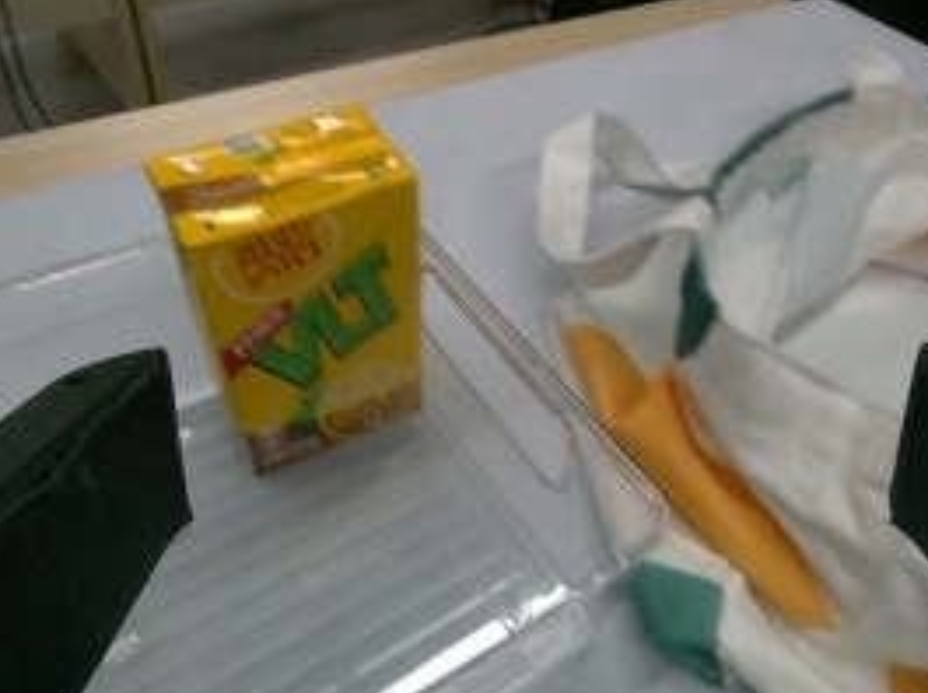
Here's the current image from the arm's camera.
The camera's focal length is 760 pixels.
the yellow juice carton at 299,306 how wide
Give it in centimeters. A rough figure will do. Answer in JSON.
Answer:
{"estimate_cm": 6}
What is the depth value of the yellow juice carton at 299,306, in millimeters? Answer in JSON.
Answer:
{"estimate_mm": 217}
